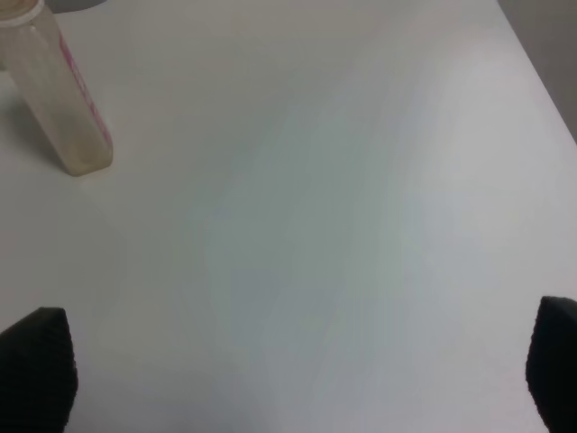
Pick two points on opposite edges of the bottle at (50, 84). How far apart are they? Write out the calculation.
Real size: about 4.1 cm
Opposite edges: (23, 97), (79, 71)
Apparent size = sqrt((79 - 23)^2 + (97 - 71)^2) = 62 px
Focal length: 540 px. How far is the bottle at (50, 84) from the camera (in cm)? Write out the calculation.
Distance from the camera = focal length * real size / apparent size = 540 * 4.1 / 62 = 35.7 cm
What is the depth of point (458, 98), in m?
0.482
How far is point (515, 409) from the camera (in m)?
0.316
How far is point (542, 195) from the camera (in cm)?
41.2
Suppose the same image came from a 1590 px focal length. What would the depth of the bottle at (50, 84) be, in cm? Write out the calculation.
Distance from the camera = focal length * real size / apparent size = 1590 * 4.1 / 62 = 105.1 cm
